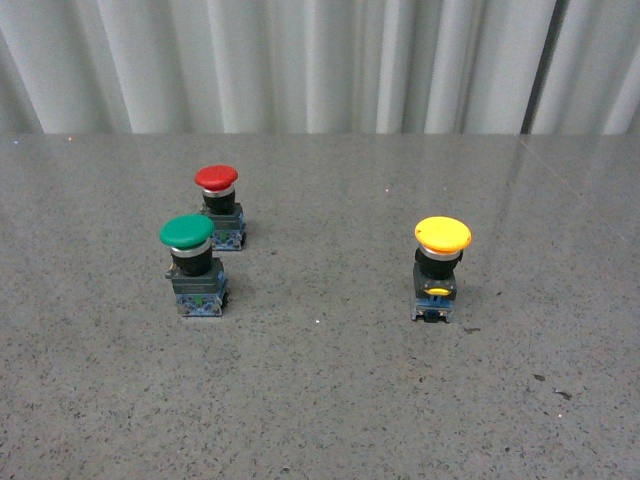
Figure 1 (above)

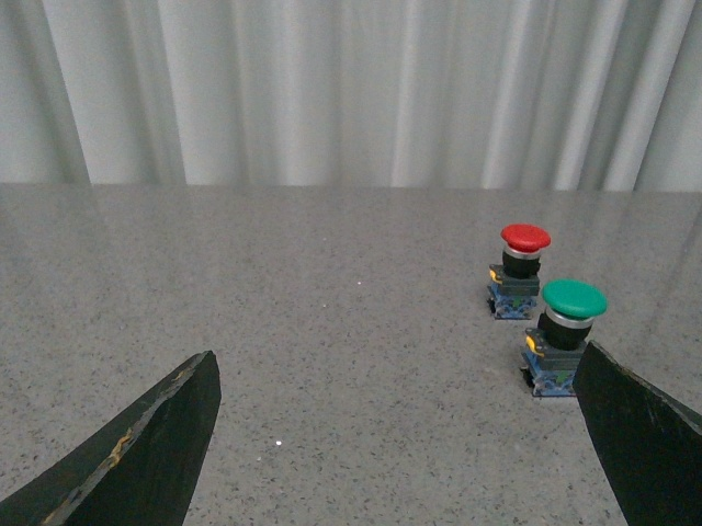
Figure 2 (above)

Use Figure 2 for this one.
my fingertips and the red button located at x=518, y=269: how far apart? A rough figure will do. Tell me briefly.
The red button located at x=518, y=269 is 29 centimeters away.
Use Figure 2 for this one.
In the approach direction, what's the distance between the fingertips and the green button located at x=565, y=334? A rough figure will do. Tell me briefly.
Roughly 14 centimeters ahead of the tips.
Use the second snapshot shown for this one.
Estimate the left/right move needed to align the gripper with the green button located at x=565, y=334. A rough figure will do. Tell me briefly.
Around 13 centimeters right.
